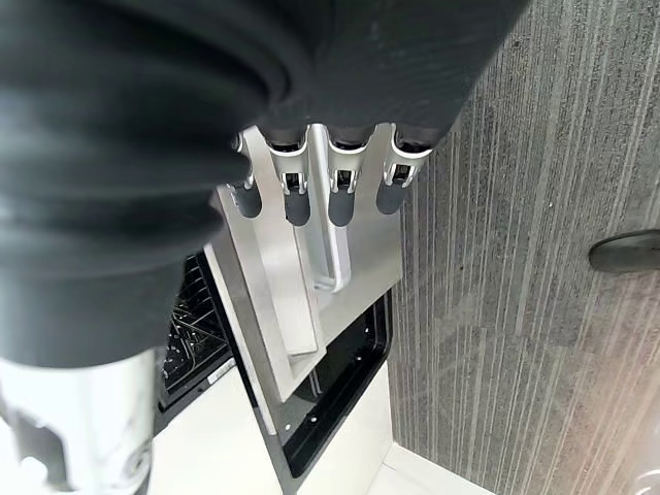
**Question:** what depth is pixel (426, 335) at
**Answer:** Around 92.2 cm.

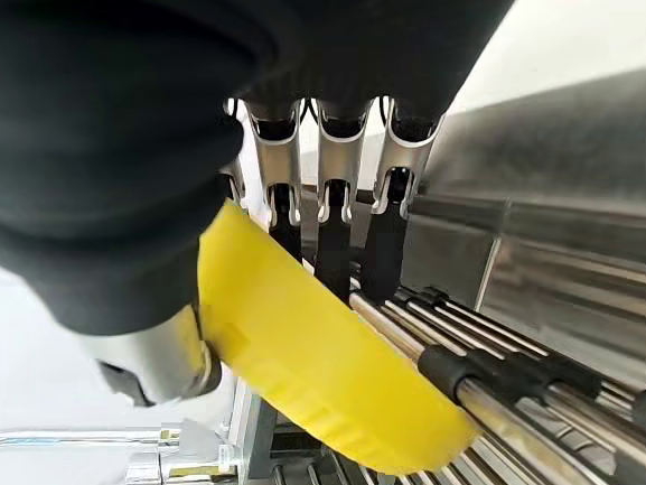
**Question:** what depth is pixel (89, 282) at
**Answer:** Around 6.1 cm.

